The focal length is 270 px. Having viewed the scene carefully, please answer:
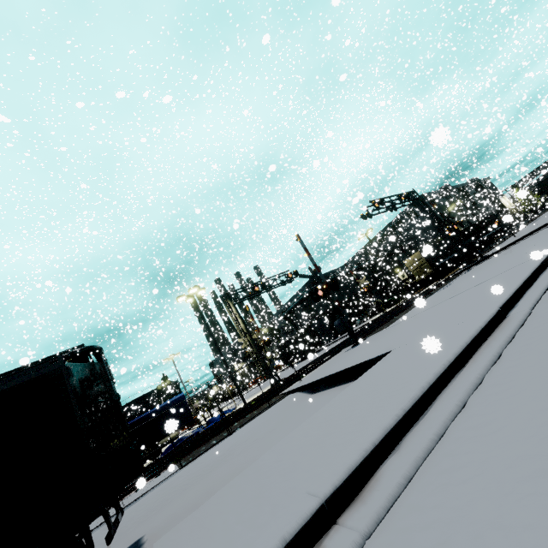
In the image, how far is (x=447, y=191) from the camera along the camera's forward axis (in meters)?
64.8

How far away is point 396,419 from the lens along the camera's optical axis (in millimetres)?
3230

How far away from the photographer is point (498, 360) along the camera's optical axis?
3842 mm

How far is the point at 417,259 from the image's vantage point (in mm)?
34000

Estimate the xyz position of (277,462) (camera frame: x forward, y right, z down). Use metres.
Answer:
(4.20, 0.06, 2.89)

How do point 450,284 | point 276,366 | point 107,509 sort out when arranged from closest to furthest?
point 107,509 < point 450,284 < point 276,366

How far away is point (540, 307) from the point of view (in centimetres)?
487

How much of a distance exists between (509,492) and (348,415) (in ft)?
8.62

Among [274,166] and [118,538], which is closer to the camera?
[274,166]

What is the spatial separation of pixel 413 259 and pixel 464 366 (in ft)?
111

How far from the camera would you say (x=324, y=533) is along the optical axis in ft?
7.91

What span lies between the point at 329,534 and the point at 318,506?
0.20m

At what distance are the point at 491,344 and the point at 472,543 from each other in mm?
3469

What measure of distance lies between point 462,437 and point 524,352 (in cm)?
182

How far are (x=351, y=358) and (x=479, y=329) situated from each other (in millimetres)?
6730

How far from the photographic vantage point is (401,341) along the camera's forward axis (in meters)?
8.12

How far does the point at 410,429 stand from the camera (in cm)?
323

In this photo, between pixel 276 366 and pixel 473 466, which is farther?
pixel 276 366

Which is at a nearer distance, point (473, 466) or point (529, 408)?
point (473, 466)

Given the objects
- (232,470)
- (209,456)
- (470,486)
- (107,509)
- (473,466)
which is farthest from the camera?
(209,456)

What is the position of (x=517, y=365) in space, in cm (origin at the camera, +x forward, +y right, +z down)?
(342, 304, 114)

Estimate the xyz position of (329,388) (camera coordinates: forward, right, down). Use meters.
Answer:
(10.55, 2.13, 4.40)

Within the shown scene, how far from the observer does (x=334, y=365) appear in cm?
1213
